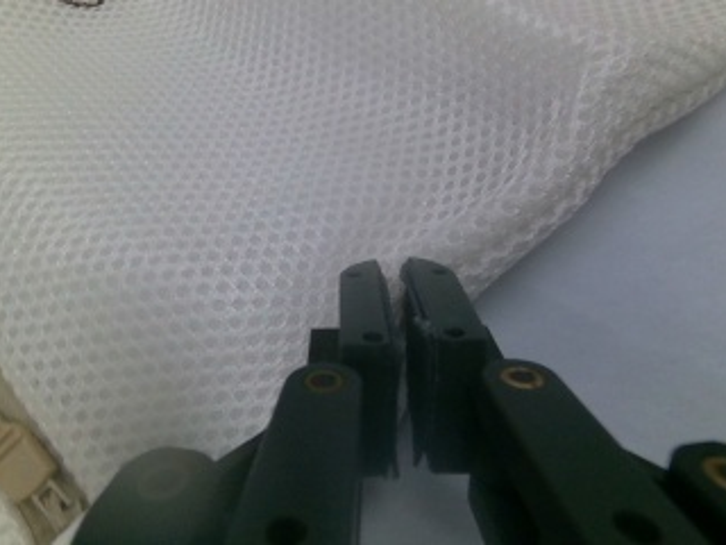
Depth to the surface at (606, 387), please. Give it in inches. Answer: Roughly 4.2 in
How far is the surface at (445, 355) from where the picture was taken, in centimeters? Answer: Roughly 7.2 cm
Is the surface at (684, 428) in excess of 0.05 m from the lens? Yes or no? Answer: Yes
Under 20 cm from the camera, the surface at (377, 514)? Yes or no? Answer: Yes
